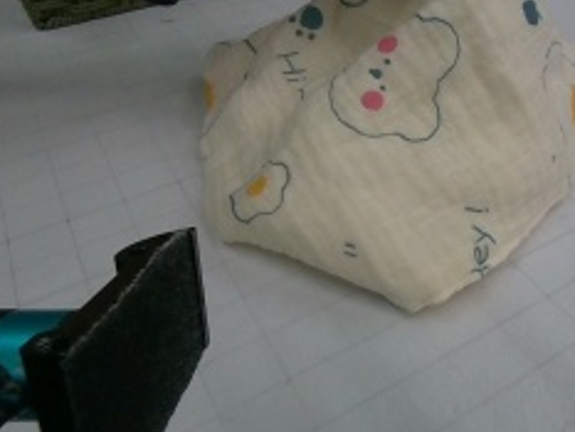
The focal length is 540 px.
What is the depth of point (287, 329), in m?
0.19
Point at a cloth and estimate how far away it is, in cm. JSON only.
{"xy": [401, 149], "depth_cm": 19.6}
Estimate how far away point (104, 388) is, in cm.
6.8
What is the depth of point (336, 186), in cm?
19.0
